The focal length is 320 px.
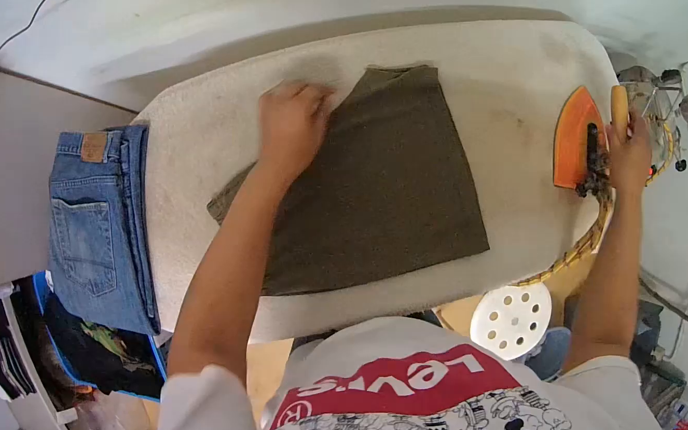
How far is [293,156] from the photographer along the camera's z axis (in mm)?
352

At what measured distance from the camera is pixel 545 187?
45.7cm

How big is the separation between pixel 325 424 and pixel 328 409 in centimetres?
1.5

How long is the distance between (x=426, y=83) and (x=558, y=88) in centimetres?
26.0

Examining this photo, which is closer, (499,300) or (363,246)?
(363,246)

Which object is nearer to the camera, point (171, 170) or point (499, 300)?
point (171, 170)

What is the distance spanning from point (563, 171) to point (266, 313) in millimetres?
544

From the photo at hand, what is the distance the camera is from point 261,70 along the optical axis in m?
0.445

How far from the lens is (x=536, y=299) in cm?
85.6

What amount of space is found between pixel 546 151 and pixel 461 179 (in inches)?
7.00

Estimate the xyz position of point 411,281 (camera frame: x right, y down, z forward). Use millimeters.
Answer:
(101, 103, 472)

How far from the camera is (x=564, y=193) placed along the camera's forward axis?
0.456 meters

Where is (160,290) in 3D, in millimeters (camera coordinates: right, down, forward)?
(-323, 132, 479)

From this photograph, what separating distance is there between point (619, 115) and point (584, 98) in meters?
0.108

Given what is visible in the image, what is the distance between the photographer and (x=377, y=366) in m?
0.278

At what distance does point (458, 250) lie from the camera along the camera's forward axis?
46.1cm

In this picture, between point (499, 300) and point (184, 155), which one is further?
point (499, 300)

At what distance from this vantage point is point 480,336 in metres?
0.885

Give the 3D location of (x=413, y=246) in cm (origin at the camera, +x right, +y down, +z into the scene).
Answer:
(10.1, 4.6, 45.7)

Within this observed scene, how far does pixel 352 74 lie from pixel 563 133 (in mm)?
368

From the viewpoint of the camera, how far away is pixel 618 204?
0.308 m
